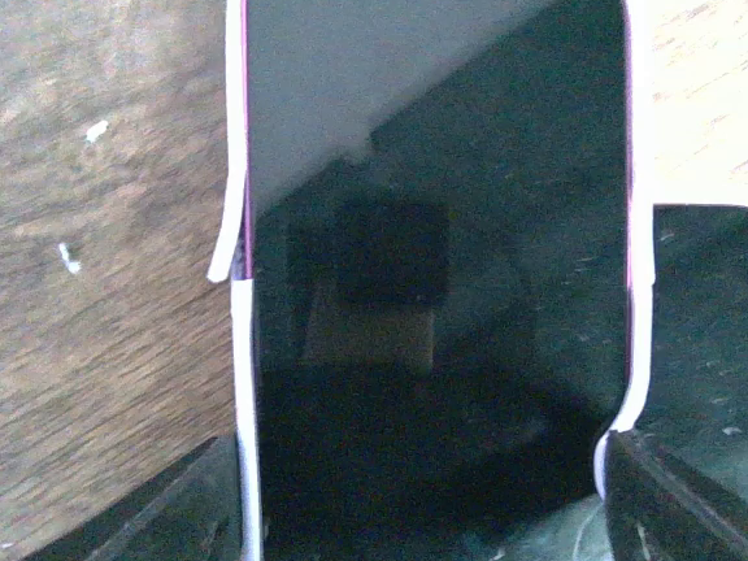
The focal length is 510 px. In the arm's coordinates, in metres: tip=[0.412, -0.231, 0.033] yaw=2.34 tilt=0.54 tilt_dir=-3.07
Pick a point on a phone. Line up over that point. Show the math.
Phone: at (436, 234)
Spot straight below the gripper: (424, 463)
Gap right in the image: about 0.003 m
Gap up in the image: about 0.043 m
Image right, in the arm's axes = (cos(yaw), sin(yaw)) = (cos(2.34), sin(2.34)) = (-0.696, 0.718)
Image up, in the arm's axes = (-sin(yaw), cos(yaw)) = (-0.718, -0.696)
Move = gap right * image right + gap up * image up = 0.003 * (-0.696, 0.718) + 0.043 * (-0.718, -0.696) = (-0.033, -0.028) m
Target = tip + move = (0.412, -0.231) + (-0.033, -0.028) = (0.379, -0.259) m
Length of the move = sqrt((-0.033)^2 + (-0.028)^2) = 0.043 m
Lined up to begin with (within 0.02 m)? 0.043 >= 0.02, so no
